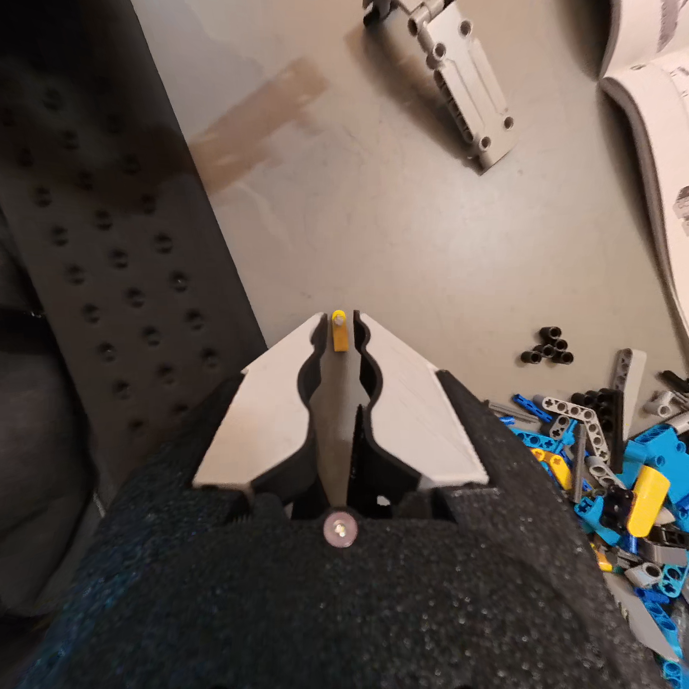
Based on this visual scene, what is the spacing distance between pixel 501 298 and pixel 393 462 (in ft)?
0.470

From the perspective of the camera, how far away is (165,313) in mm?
151

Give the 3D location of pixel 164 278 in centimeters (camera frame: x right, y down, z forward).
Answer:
(-9.4, -3.4, 15.1)

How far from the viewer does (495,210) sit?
0.170 meters

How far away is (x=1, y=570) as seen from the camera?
0.469 ft

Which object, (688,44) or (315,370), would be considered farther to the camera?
(688,44)

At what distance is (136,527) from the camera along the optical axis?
0.056m

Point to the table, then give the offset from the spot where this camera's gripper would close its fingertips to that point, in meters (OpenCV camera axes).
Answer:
[409,224], offset (0.039, -0.056, 0.018)

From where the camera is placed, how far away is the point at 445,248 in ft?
0.560

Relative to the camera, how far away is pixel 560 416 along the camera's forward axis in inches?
6.50

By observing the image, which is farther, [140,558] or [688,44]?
[688,44]

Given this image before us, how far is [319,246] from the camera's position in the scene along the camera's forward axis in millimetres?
170

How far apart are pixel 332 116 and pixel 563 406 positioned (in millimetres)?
215

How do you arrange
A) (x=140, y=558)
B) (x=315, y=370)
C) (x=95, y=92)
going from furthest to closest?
(x=95, y=92)
(x=315, y=370)
(x=140, y=558)

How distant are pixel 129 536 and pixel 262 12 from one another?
25.2cm

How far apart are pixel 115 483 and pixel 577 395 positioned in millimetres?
261

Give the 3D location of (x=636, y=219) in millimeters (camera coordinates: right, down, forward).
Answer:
(171, -74, 170)

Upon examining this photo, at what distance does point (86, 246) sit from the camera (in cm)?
14.9
